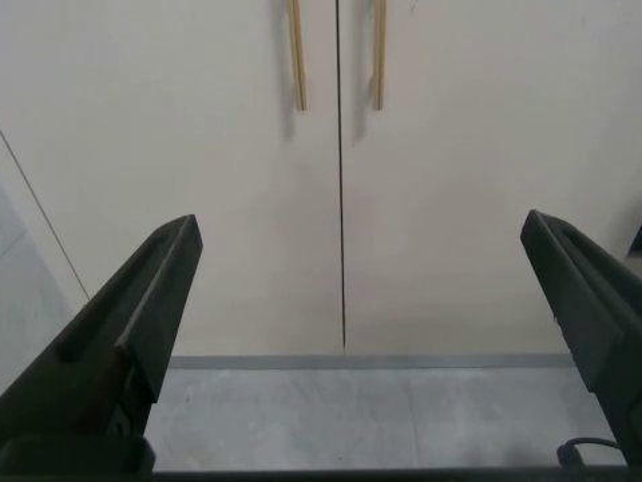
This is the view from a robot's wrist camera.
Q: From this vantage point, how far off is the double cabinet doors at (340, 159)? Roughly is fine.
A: Its depth is about 521 mm.
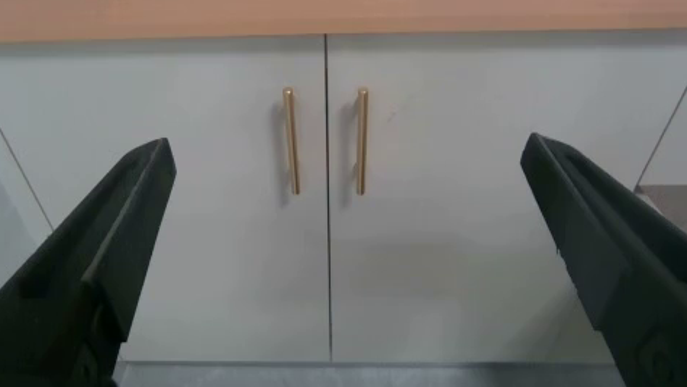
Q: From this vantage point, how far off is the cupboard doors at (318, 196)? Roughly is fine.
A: Its depth is about 618 mm.
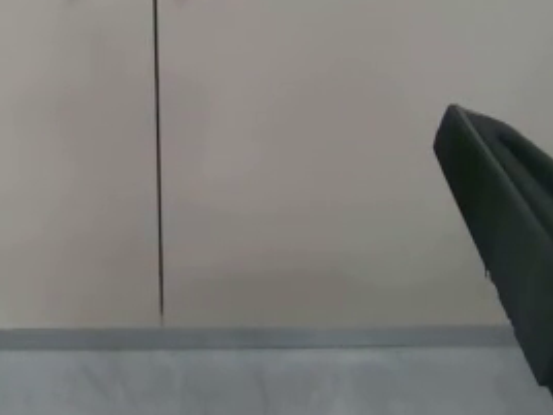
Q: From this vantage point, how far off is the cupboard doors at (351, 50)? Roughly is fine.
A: Its depth is about 542 mm.
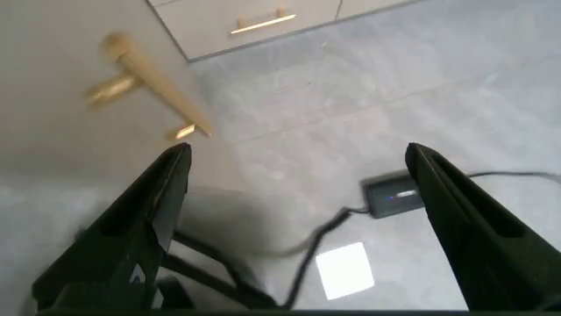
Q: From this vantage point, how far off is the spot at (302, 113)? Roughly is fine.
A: Its depth is about 813 mm.
